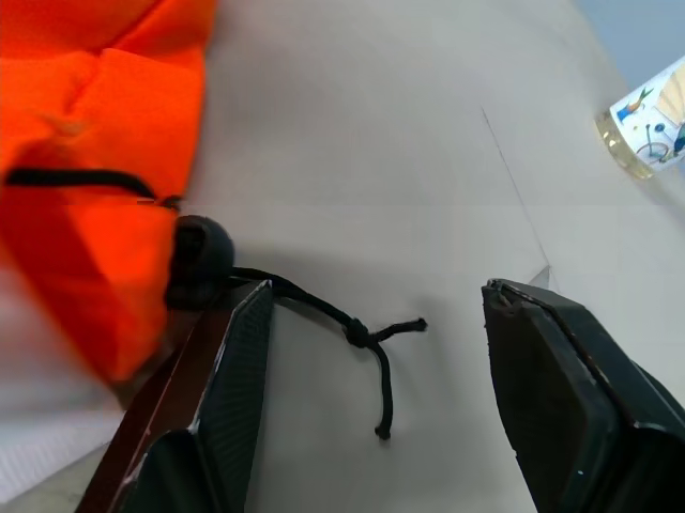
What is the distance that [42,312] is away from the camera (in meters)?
0.067

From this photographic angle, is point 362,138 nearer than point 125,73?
No

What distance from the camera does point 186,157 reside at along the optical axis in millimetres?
102

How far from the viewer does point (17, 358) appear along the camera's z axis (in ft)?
0.211

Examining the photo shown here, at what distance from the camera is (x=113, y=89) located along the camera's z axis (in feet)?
0.313

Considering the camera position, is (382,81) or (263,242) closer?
(263,242)

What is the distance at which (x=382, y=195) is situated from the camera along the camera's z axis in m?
0.142

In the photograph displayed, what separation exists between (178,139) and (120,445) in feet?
0.230

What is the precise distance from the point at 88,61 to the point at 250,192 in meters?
0.047

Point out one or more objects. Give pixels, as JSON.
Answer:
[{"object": "dark cord", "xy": [363, 331]}]

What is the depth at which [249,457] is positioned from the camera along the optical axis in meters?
0.077

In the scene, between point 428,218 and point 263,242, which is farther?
point 428,218

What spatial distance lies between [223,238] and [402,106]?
12.1cm

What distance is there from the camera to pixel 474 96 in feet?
0.749

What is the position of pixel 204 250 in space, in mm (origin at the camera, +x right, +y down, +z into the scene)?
(-26, -1, 82)

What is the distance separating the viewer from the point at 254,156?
11.7 centimetres

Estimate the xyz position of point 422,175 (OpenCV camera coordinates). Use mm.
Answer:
(33, -31, 161)
